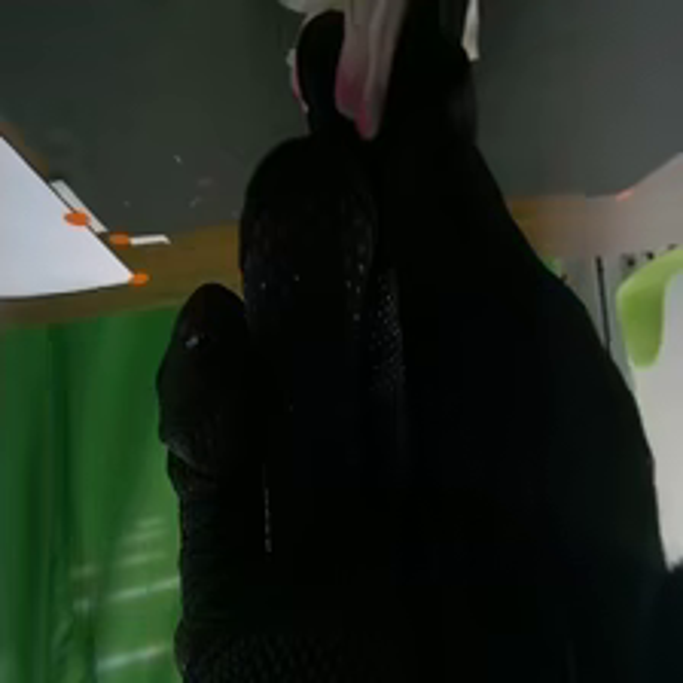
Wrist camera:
Am I right that the point at (65, 141) is closer to the camera than the point at (59, 650), or not? True or false?
=> true
depth of the point at (135, 227)
In cm, please. Number only.
=> 23.0
Is the point at (126, 71) nearer to the camera than the point at (513, 178), or the other way round?
=> point at (126, 71)
Please tell me whether the point at (111, 65) or the point at (160, 480) is farther from the camera.
=> point at (160, 480)
